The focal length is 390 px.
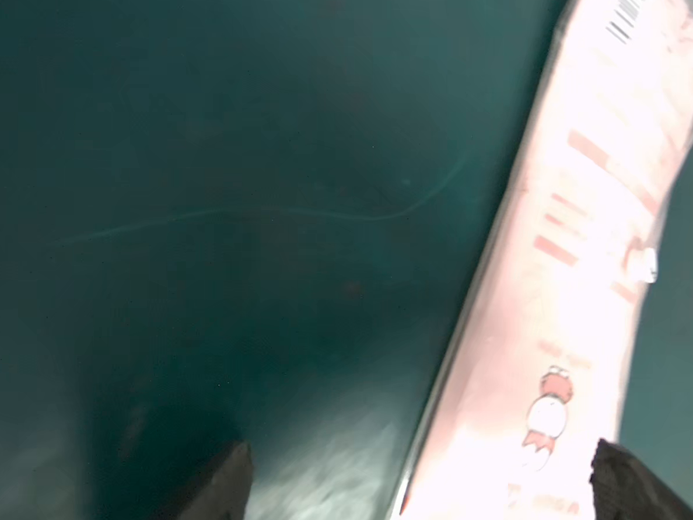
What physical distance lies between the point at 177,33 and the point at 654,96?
0.159 metres

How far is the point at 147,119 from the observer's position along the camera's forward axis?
0.314 feet

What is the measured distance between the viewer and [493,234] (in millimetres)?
119

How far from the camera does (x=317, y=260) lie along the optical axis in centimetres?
10.8

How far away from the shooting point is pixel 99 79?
9.3cm

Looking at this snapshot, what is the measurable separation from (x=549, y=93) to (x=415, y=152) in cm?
5.0

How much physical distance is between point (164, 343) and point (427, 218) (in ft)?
0.238

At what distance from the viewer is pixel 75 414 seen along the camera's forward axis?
0.096 metres

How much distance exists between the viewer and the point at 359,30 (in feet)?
0.350

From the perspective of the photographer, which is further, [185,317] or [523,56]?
[523,56]

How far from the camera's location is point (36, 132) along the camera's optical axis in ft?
0.299

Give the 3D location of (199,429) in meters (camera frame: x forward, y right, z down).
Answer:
(0.102, -0.033, 0.037)

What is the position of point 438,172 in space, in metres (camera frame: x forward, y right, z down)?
(0.116, 0.029, -0.025)

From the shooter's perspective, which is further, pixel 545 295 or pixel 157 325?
pixel 545 295

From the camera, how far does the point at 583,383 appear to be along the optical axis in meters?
0.125

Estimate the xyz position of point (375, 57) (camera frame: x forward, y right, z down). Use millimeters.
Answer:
(108, 9, -53)

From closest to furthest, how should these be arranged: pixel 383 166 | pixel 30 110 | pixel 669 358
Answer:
1. pixel 30 110
2. pixel 383 166
3. pixel 669 358

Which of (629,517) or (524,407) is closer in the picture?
(629,517)

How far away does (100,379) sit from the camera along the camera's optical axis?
9.7 cm

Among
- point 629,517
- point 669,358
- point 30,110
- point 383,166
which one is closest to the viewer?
point 629,517

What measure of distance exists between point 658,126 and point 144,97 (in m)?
0.168

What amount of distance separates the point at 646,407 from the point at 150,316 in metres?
0.186

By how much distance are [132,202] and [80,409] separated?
4.2 cm
